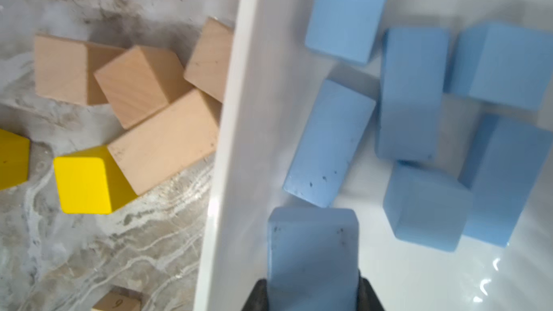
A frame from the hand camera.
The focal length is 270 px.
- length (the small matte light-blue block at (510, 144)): 5.9 cm
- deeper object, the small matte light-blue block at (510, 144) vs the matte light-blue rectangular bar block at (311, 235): the small matte light-blue block
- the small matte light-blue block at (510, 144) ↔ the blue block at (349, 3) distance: 10.0 cm
